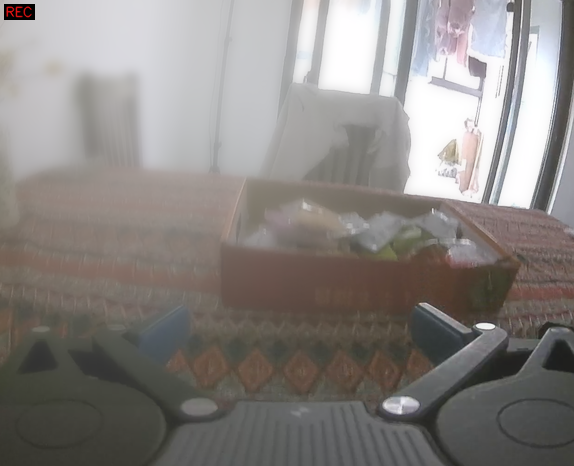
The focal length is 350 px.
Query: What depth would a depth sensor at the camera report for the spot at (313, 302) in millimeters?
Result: 333 mm
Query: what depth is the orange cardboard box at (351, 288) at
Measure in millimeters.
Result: 326 mm
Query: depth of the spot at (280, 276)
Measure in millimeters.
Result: 318 mm
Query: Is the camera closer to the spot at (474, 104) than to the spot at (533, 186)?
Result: no
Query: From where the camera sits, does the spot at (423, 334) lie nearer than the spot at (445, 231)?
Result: yes
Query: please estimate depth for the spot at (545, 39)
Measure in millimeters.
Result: 2019 mm
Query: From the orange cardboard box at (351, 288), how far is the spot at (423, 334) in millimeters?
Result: 206 mm
